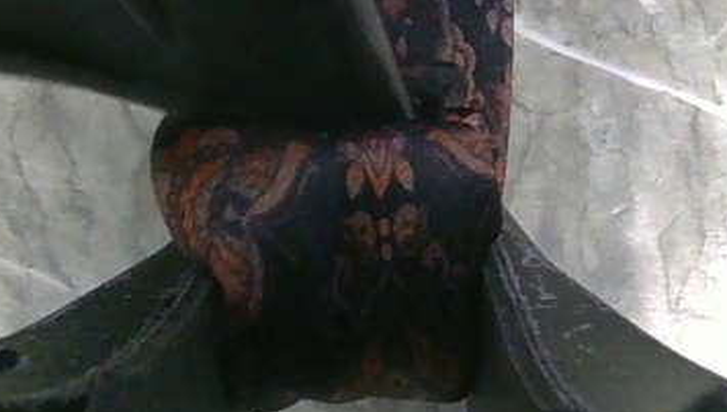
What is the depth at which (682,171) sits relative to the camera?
0.500 ft

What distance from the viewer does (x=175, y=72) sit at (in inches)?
4.07

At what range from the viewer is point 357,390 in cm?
12.1

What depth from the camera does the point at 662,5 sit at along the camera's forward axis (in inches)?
5.88

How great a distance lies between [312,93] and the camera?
10.9cm

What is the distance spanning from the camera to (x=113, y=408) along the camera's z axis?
0.226 feet

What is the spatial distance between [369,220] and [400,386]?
0.03m

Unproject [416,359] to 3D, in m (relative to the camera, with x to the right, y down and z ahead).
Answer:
(0.007, 0.020, 0.119)

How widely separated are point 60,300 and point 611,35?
0.351ft

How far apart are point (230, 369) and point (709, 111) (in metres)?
0.09

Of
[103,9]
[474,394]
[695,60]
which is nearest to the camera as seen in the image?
[103,9]

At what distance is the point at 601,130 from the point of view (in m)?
0.15

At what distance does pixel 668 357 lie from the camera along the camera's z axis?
81mm

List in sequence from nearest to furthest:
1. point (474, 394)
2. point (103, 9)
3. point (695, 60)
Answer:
1. point (103, 9)
2. point (474, 394)
3. point (695, 60)

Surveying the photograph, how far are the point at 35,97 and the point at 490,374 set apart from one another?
0.10m

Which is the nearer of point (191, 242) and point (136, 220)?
point (191, 242)

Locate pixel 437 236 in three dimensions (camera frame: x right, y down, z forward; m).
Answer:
(0.010, 0.004, 0.114)

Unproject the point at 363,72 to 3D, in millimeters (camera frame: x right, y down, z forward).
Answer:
(0, -16, 107)

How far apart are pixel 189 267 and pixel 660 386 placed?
5.7 cm

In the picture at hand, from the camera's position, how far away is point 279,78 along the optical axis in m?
0.11

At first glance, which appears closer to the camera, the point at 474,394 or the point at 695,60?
the point at 474,394

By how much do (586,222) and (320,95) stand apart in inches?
2.57
